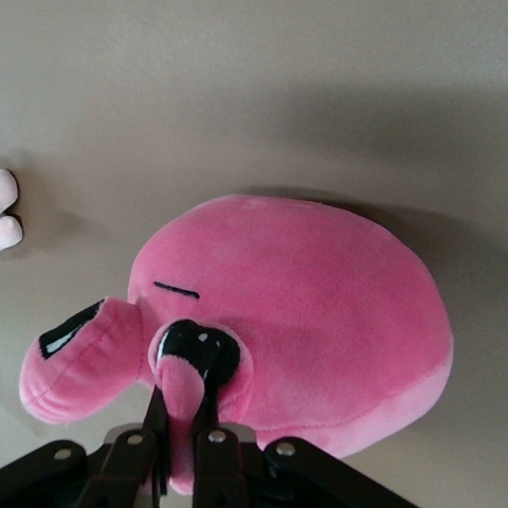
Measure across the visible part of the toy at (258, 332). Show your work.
True size: about 21.0 cm
Edges: (19, 389), (438, 291)
Size in the image = sqrt((438 - 19)^2 + (389 - 291)^2) = 430 px
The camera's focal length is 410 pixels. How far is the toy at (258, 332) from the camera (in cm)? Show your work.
Depth = focal length * true size / size in the image = 410 * 21.0 / 430 = 20.0 cm
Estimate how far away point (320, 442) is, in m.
0.184
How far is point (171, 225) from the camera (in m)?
0.237
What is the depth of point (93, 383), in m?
0.187
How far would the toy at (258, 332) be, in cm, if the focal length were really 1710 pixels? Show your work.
Depth = focal length * true size / size in the image = 1710 * 21.0 / 430 = 83.5 cm
